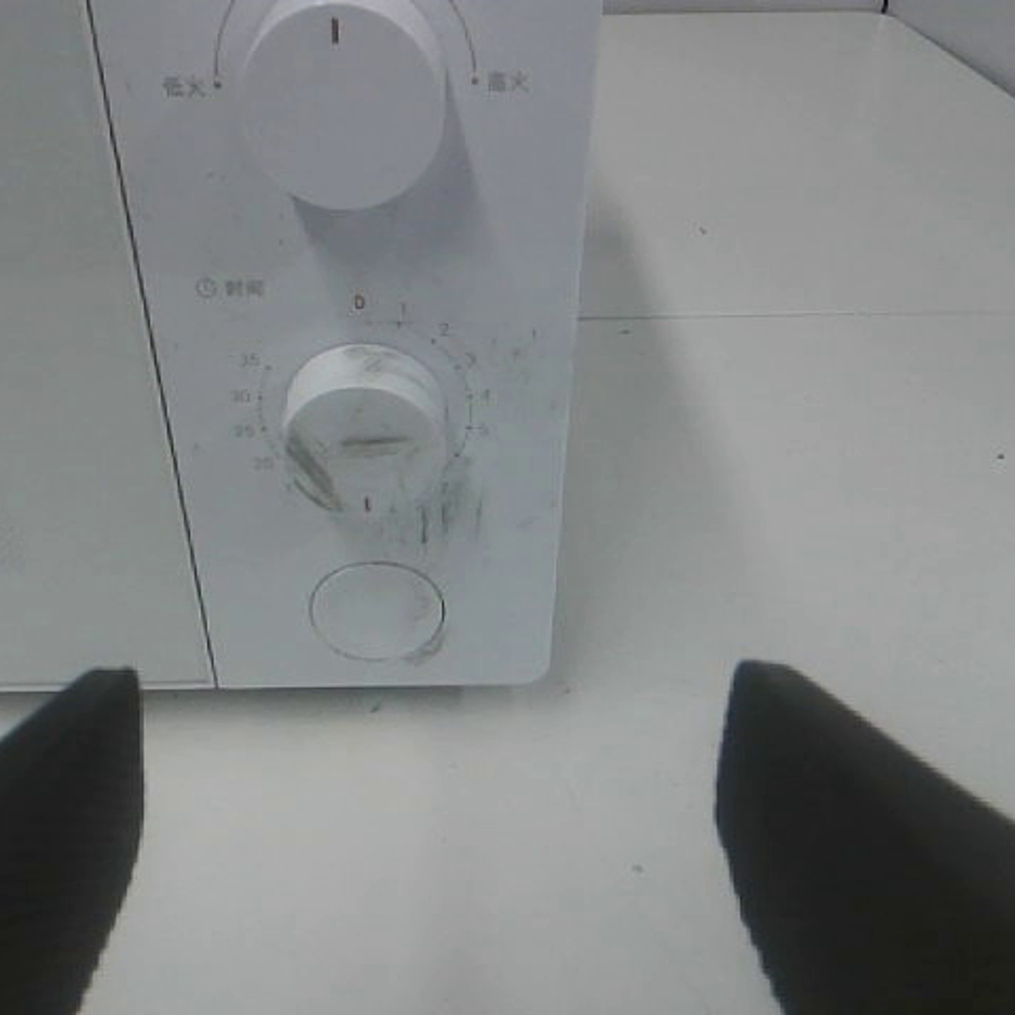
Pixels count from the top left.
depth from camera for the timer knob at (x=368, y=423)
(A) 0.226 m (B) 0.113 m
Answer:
(A)
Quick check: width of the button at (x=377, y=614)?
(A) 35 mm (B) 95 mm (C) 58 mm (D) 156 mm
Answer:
(A)
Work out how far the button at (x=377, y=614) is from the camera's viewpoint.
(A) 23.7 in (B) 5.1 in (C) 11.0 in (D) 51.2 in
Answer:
(C)
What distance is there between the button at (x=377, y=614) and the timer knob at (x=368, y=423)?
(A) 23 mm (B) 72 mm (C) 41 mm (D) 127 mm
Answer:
(B)
